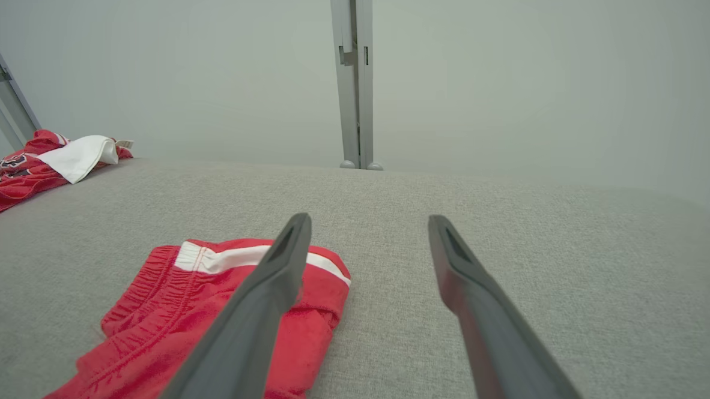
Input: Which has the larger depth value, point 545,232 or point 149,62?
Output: Point 149,62.
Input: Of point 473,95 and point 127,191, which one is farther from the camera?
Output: Point 473,95.
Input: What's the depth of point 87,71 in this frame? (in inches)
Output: ~30 inches.
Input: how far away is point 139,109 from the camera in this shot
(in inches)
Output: ~31 inches.
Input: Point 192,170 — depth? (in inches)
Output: ~18 inches.
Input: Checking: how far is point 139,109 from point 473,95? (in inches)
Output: ~33 inches.
